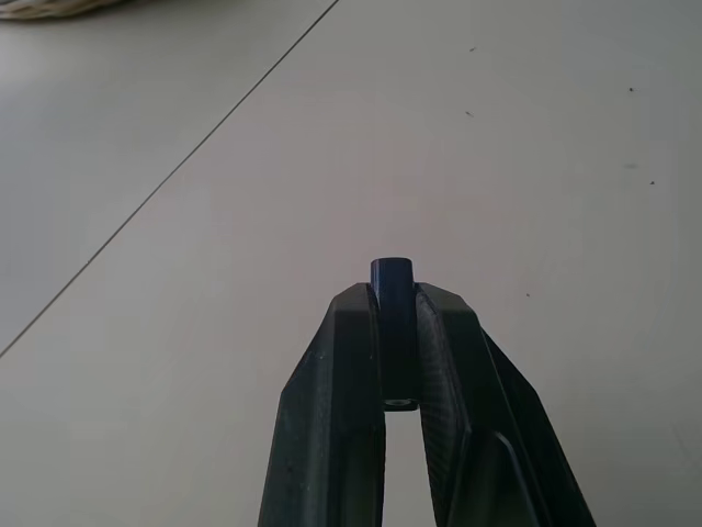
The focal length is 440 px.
What's the z-distance of the cap at (393, 284) from the camera, in cm?
Answer: ~9.2 centimeters
At what distance from the camera does point (213, 170) appear, in cm?
Answer: ~21.9 centimeters
what's the real distance the cap at (393, 284) to point (102, 213)
Answer in cm.
Answer: ~17.7 centimeters
From the camera's point of view, is point (287, 52) or point (531, 393) farther away?
Answer: point (287, 52)
How far does the camera sit from point (102, 213), in cm?
Answer: ~20.8 centimeters
